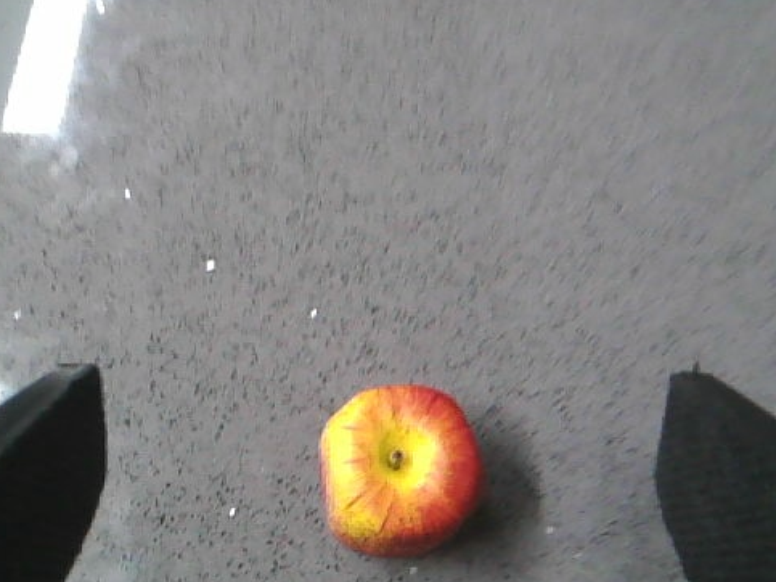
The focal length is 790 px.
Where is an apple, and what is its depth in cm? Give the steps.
Location: (400, 457)
Endpoints: (395, 386), (409, 555)
Size in pixels = √((409 − 395)² + (555 − 386)²) = 170 px
True size ≈ 6.5 cm
Distance = focal length × true size / size in pixels = 790 × 6.5 / 170 = 30.2 cm
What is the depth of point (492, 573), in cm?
35.3
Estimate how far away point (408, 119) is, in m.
0.476
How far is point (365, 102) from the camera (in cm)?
48.2
